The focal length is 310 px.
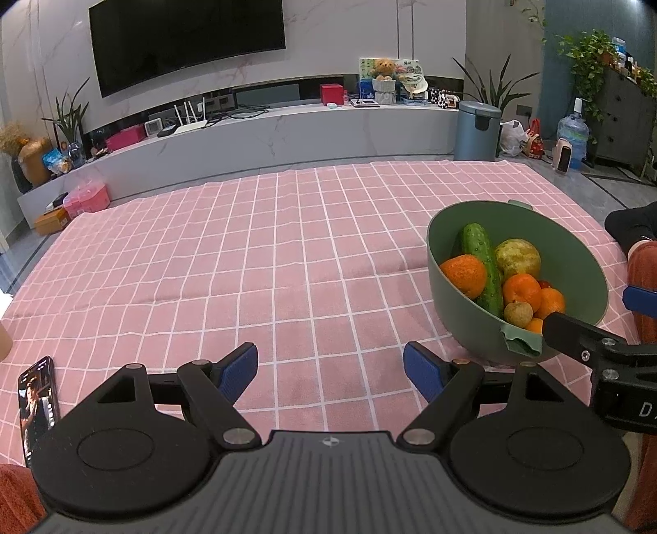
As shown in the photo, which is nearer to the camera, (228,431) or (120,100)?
(228,431)

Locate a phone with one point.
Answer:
(37,403)

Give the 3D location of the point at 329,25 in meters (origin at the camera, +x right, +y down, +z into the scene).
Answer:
(-0.003, -1.468, 1.370)

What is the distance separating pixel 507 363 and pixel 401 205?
1.039ft

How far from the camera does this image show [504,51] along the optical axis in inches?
58.48

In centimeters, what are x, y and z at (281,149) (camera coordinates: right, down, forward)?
(-27.7, -71.6, 164.9)

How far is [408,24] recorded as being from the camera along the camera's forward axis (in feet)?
4.572

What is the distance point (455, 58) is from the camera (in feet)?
5.086

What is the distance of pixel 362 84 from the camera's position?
5.386 ft

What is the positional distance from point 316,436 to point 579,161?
105.43 inches

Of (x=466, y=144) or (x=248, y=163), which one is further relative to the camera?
(x=248, y=163)

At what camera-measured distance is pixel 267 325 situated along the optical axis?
0.997ft

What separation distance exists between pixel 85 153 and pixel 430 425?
2.438m

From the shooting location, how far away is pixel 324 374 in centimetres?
25.9

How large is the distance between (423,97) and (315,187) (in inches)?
62.63

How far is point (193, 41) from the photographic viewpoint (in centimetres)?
124.3

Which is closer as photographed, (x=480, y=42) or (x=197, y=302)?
(x=197, y=302)

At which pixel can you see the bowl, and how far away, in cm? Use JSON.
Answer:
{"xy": [575, 255], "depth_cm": 25.7}

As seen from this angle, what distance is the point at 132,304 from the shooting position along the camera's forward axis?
332mm
